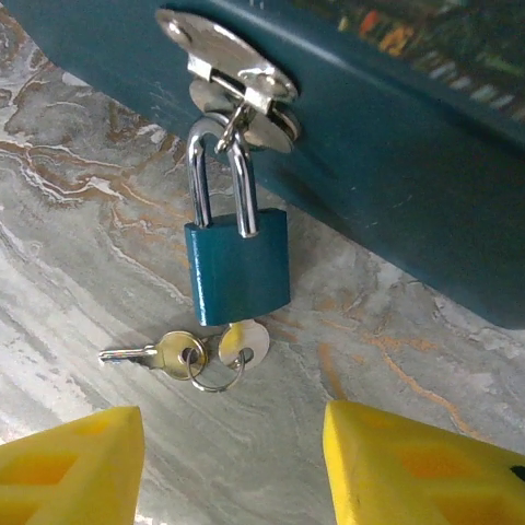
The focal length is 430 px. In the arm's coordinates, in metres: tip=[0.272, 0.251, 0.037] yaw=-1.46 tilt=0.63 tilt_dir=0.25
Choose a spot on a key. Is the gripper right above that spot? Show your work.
Key: at (245, 336)
Spot straight below the gripper: (241, 409)
Error right in the picture ≈ 0.002 m
Error up in the picture ≈ 0.019 m
Picture right, in the arm's axes = (cos(yaw), sin(yaw)) = (cos(-1.46), sin(-1.46)) = (0.111, -0.994)
Picture up, in the arm's axes = (-sin(yaw), cos(yaw)) = (0.994, 0.111)
Move = error right · picture right + error up · picture up = 0.002 · (0.111, -0.994) + 0.019 · (0.994, 0.111) = (0.019, 0.000) m
New position = tip + move = (0.272, 0.251) + (0.019, 0.000) = (0.291, 0.251) m
Distance to move = √(0.019² + 0.000²) = 0.019 m
Lined up (within 0.02 m)? 0.019 < 0.02, so yes
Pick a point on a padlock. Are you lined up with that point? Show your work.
Padlock: at (238, 251)
Spot straight below the gripper: (241, 409)
Error right in the picture ≈ 0.002 m
Error up in the picture ≈ 0.038 m
Picture right, in the arm's axes = (cos(yaw), sin(yaw)) = (cos(-1.46), sin(-1.46)) = (0.111, -0.994)
Picture up, in the arm's axes = (-sin(yaw), cos(yaw)) = (0.994, 0.111)
Move = error right · picture right + error up · picture up = 0.002 · (0.111, -0.994) + 0.038 · (0.994, 0.111) = (0.038, 0.002) m
New position = tip + move = (0.272, 0.251) + (0.038, 0.002) = (0.310, 0.253) m
Distance to move = √(0.038² + 0.002²) = 0.038 m
Lined up (within 0.02 m)? 0.038 ≥ 0.02, so no
